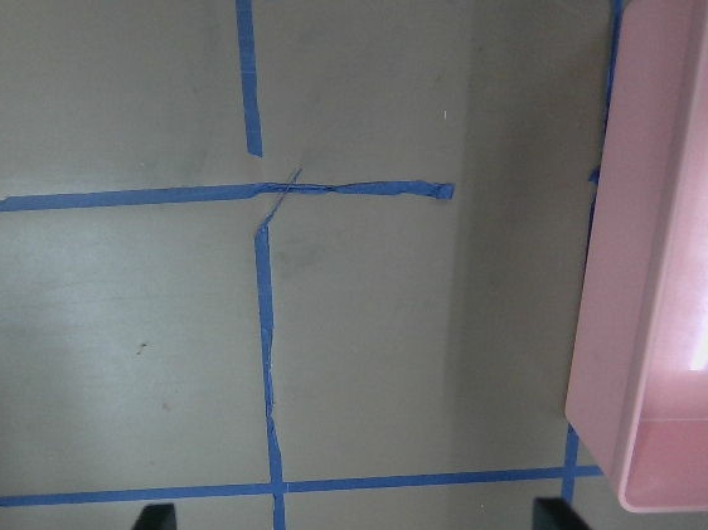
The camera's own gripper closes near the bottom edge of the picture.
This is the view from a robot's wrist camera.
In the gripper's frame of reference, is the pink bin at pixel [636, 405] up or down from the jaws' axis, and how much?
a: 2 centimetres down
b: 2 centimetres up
a

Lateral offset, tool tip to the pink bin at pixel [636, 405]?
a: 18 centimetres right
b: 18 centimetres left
a

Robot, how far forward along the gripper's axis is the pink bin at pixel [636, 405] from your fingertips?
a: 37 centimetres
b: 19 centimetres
b

